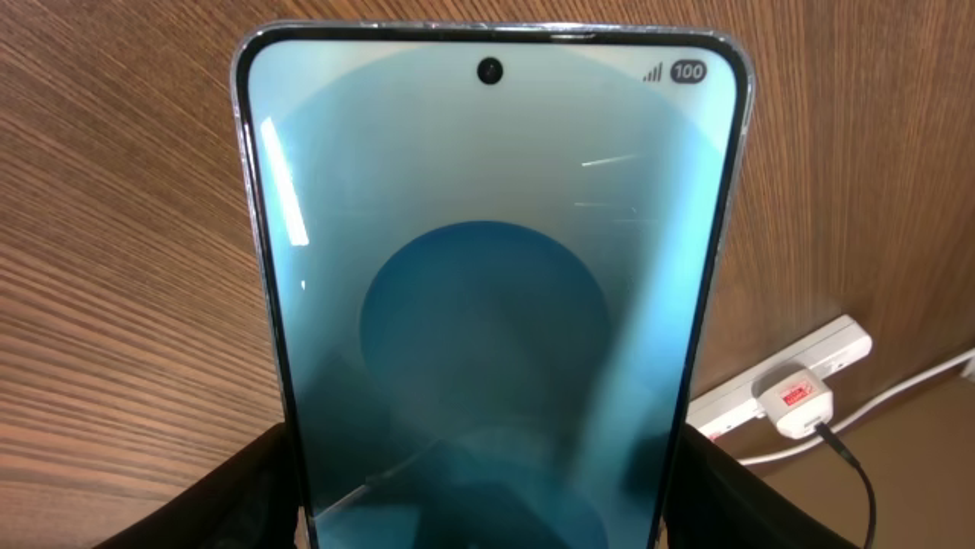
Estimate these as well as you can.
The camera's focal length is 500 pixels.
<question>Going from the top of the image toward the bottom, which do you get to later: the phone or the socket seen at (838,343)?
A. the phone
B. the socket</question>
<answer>B</answer>
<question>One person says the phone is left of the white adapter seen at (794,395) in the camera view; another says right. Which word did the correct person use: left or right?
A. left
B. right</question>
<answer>A</answer>
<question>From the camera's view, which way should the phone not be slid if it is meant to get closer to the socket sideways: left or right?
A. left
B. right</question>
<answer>A</answer>
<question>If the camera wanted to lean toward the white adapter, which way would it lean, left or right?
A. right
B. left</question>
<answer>A</answer>
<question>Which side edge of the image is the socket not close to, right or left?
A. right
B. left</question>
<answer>B</answer>
